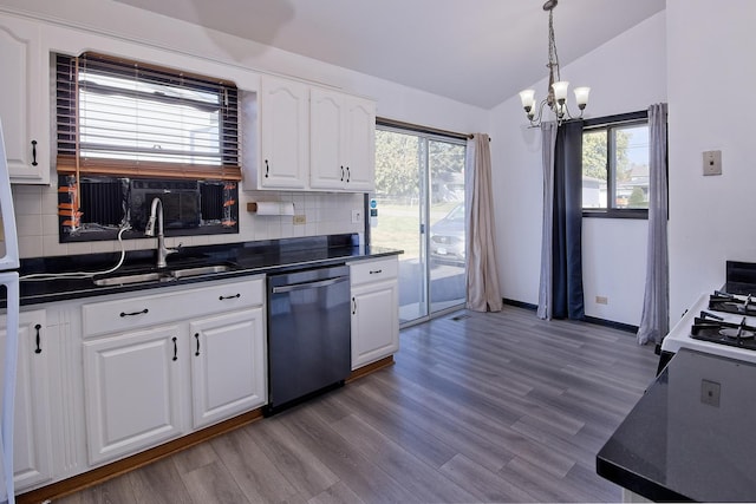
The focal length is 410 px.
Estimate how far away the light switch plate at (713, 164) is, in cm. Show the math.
Edges: (712, 150), (712, 176)
Physical span ≈ 13.1 cm
Span in the image = 176 − 150 = 26 px
Distance = focal length × physical span ÷ span in the image = 410 × 13.1 ÷ 26 = 206.6 cm
